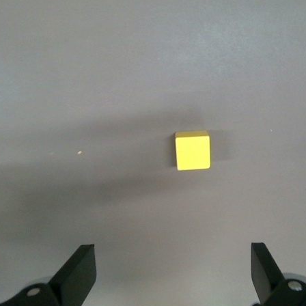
1. Check: the yellow block @ <192, 151> lies to the left of the end effector? Yes or no?
No.
2. Report the distance the yellow block @ <192, 151> lies ahead of the fingertips along the gripper's heading. Round it.
Roughly 0.24 m.
3. up or down, tool frame, gripper line to the yellow block @ <192, 151>, how far
Round it.
Up by 0.03 m.
